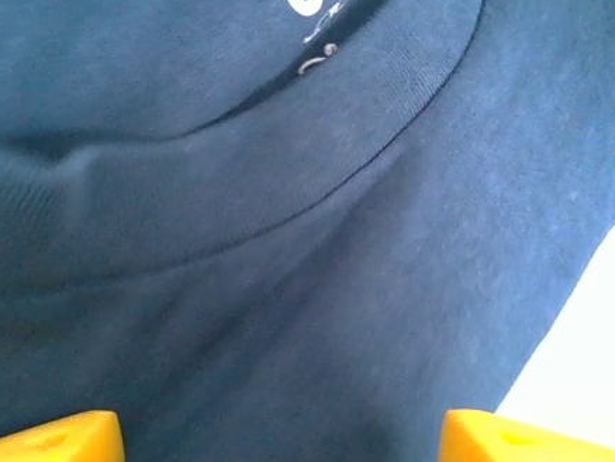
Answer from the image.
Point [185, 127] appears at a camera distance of 101 mm.
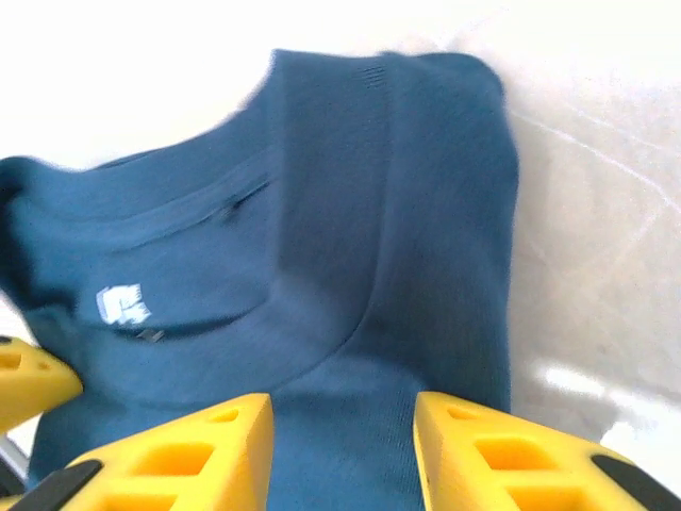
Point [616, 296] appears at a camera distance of 92 mm.
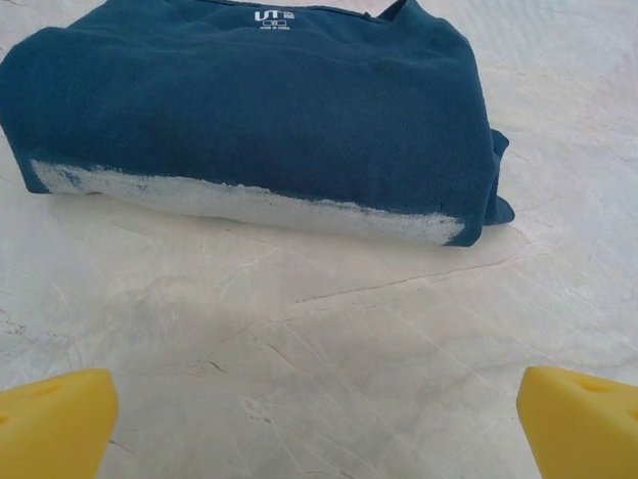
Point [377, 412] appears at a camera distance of 144 mm.
